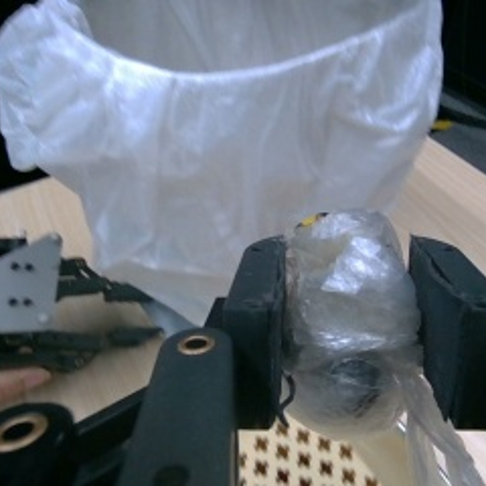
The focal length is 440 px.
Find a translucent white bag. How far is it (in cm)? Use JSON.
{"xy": [215, 152], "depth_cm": 20.2}
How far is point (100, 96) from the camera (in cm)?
19.4
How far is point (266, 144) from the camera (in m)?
0.206
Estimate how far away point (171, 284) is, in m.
0.286
